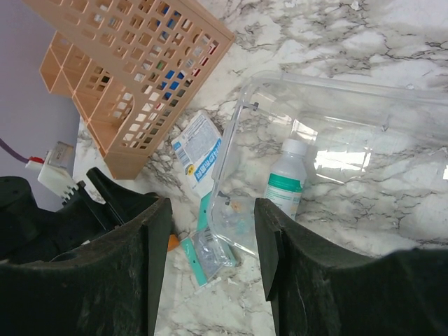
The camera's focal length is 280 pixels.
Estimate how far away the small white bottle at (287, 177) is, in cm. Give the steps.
Real size ≈ 4.0 cm
Endpoints: (270, 172), (303, 182)
Size in the image = sqrt((303 - 270)^2 + (182 - 172)^2) = 34 px
Depth = focal length * real size / size in the image = 280 * 4.0 / 34 = 32.9 cm
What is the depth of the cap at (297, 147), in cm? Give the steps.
Real size ≈ 2.7 cm
Endpoints: (283, 144), (306, 149)
Size in the image = sqrt((306 - 283)^2 + (149 - 144)^2) = 24 px
Depth = focal length * real size / size in the image = 280 * 2.7 / 24 = 31.5 cm
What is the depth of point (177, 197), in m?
0.47
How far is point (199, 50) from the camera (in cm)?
39.8
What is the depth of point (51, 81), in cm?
58.1
